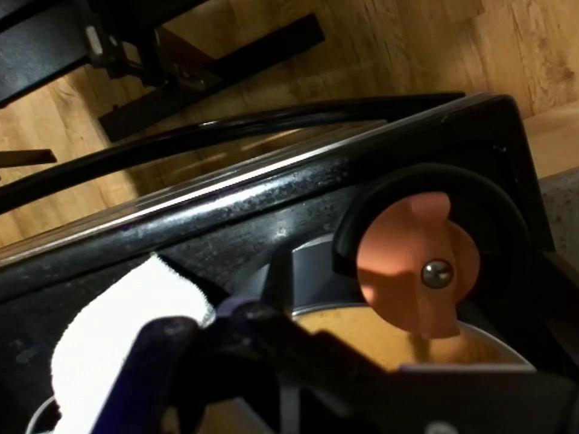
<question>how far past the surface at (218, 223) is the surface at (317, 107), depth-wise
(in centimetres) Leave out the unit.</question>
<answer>5.2</answer>
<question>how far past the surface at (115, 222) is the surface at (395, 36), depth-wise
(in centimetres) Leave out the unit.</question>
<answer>82.2</answer>
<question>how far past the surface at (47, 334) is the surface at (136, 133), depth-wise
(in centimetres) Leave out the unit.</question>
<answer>85.5</answer>
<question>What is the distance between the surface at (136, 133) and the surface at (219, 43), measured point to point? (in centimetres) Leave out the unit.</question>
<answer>32.7</answer>
